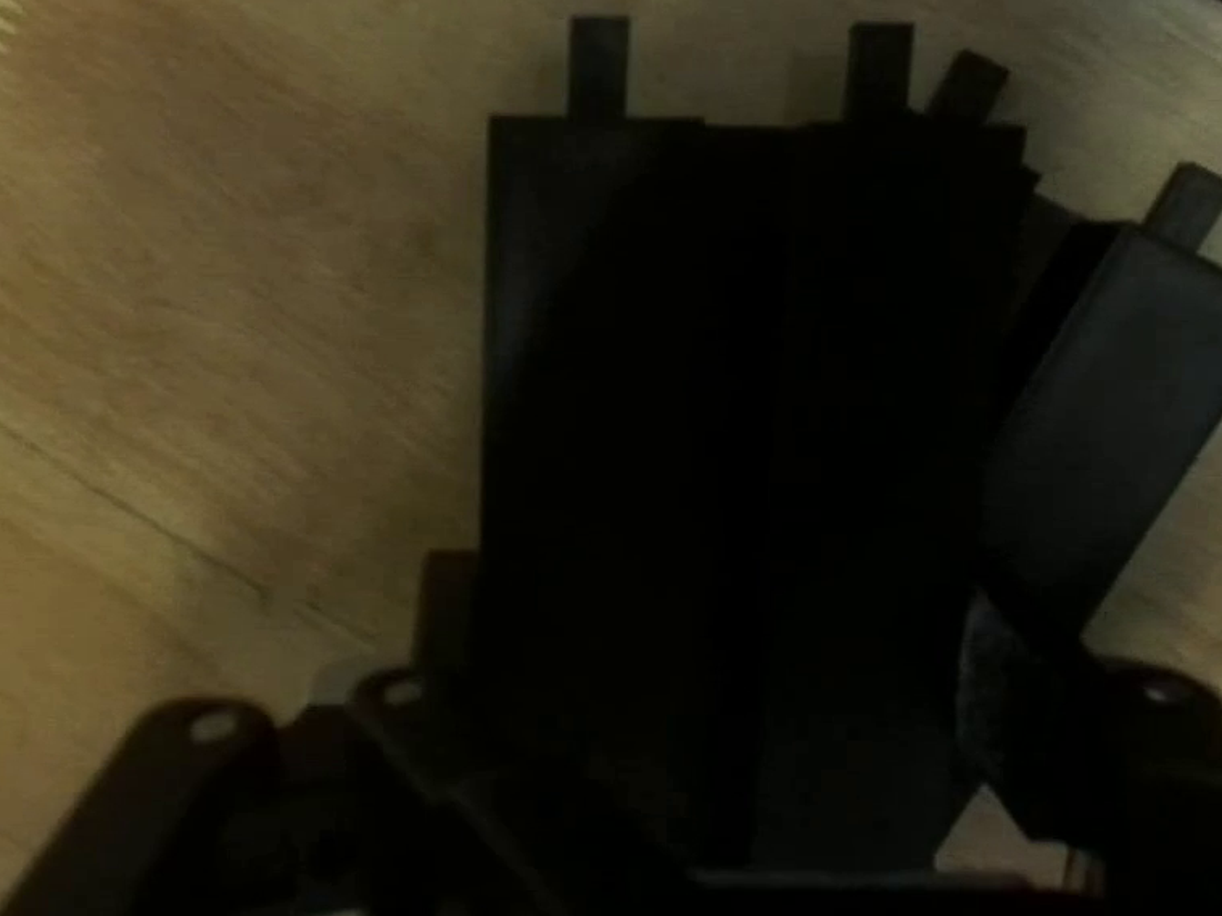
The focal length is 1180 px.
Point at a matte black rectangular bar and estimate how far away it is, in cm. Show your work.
Pixel: (1169, 334)
Edges: (993, 598), (1211, 262)
Size in pixels = sqrt((1211 - 993)^2 + (598 - 262)^2) = 401 px
Real size ≈ 5.3 cm
Depth = focal length * real size / size in pixels = 1180 * 5.3 / 401 = 15.6 cm
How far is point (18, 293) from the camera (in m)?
0.19
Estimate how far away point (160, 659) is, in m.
0.20
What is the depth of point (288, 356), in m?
0.19
